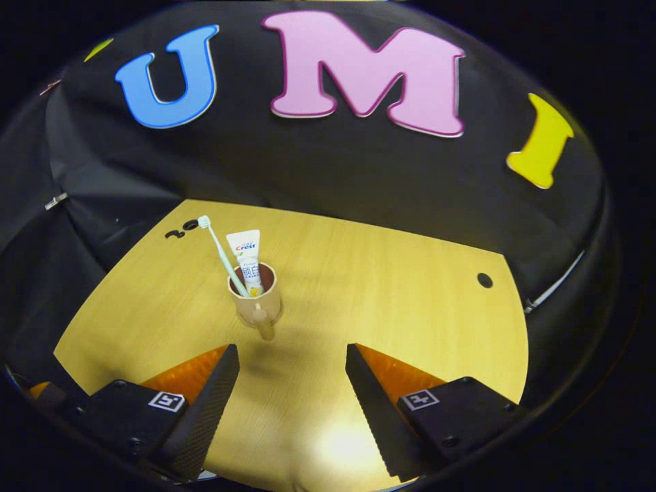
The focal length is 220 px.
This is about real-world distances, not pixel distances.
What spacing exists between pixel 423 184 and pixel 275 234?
39.0 cm

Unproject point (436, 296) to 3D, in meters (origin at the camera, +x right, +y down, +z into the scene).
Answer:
(0.251, 0.126, 0.446)

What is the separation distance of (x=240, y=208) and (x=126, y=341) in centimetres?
54.4

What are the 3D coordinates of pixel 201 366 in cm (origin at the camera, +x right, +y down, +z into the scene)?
(-6.9, 8.0, 9.3)

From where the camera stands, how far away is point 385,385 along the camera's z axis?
0.291 ft

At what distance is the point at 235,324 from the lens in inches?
14.25

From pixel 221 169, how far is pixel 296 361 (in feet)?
1.759

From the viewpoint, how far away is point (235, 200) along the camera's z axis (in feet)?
2.016

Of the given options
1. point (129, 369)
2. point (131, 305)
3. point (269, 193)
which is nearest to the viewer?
point (129, 369)

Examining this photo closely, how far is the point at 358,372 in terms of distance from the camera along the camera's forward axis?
0.112 m

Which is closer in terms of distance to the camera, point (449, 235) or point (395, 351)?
point (395, 351)

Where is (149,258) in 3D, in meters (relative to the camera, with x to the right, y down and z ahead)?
(-0.480, 0.036, 0.449)

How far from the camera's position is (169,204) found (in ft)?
2.072

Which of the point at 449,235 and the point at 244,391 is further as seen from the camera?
the point at 449,235

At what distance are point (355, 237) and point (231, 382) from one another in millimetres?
501

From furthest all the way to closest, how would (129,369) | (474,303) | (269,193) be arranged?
(269,193) > (474,303) > (129,369)

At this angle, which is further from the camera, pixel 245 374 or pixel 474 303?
pixel 474 303

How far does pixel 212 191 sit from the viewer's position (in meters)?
0.584

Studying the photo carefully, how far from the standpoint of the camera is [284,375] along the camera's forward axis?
0.988 feet

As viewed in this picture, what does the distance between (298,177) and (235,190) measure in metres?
0.208

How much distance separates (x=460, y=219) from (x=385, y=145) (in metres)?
0.303

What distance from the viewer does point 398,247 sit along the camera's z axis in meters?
0.556

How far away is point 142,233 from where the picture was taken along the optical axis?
2.062 ft
